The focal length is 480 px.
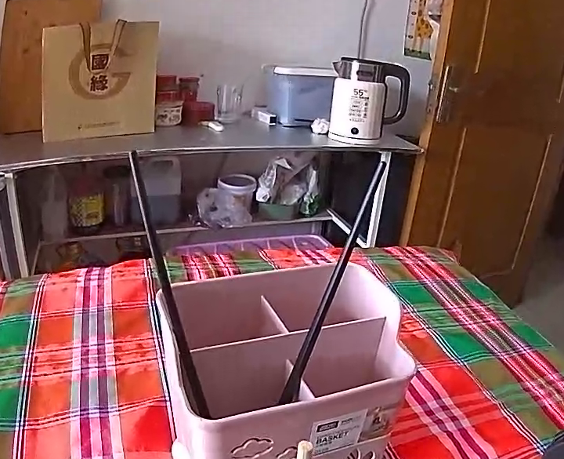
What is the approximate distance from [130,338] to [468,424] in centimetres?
34.1

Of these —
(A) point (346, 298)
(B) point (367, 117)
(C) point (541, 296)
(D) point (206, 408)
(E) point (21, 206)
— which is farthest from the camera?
(C) point (541, 296)

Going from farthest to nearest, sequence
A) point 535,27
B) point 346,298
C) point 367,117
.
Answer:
point 535,27
point 367,117
point 346,298

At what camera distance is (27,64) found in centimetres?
128.2

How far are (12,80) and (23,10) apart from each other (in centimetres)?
22.7

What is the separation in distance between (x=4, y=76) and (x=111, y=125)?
0.440 meters

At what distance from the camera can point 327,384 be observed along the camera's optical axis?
316mm

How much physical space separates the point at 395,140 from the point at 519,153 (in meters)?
0.575

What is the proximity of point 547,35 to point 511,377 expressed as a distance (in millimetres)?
1490

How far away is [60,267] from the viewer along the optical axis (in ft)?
4.769

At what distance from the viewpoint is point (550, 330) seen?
74.75 inches

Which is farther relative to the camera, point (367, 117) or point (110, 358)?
point (367, 117)

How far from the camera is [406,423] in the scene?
38.3 cm

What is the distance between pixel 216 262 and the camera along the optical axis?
632mm

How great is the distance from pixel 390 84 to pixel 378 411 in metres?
1.184

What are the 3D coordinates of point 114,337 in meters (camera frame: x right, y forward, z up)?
(-0.172, 0.464, -0.104)

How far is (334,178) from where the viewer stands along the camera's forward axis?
5.696ft

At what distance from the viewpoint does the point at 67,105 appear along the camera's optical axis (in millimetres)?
1176

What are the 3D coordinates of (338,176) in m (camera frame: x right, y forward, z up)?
(0.198, 1.708, 0.193)

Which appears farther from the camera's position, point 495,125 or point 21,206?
point 495,125

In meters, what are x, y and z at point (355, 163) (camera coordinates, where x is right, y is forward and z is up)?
(0.241, 1.604, 0.226)

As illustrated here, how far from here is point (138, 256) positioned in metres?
1.593

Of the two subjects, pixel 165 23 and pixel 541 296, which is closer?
pixel 165 23
